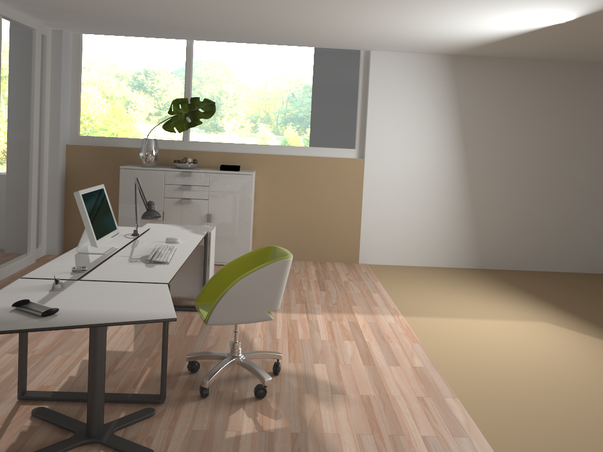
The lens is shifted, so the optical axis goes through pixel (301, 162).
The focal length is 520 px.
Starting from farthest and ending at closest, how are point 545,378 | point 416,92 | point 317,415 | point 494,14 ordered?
point 416,92 > point 494,14 > point 545,378 > point 317,415

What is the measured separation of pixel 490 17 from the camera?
4.38 meters

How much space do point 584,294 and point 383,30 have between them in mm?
3559

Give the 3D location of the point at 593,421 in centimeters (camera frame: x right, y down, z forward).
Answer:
(167, 148, 297)

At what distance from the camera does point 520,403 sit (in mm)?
3128

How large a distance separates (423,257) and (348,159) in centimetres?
156

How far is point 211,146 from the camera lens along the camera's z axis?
21.0 ft

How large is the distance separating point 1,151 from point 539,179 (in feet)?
19.8

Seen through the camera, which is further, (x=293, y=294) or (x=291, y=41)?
(x=291, y=41)

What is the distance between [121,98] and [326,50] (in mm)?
2587

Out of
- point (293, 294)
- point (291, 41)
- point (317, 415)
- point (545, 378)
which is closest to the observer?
point (317, 415)

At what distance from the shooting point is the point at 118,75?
632 centimetres

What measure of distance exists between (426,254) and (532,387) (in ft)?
10.3

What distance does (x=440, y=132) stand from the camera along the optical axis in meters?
6.40

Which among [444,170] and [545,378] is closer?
[545,378]

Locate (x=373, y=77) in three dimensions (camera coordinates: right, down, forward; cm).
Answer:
(88, -103, 633)

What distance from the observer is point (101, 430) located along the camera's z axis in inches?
101

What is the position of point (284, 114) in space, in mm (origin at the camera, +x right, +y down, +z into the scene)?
(-215, -589, 6422)

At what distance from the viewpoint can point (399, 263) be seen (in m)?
6.47

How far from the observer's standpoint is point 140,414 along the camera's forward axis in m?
2.76

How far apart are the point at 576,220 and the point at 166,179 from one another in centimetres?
506

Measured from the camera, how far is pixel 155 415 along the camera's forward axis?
2790 millimetres
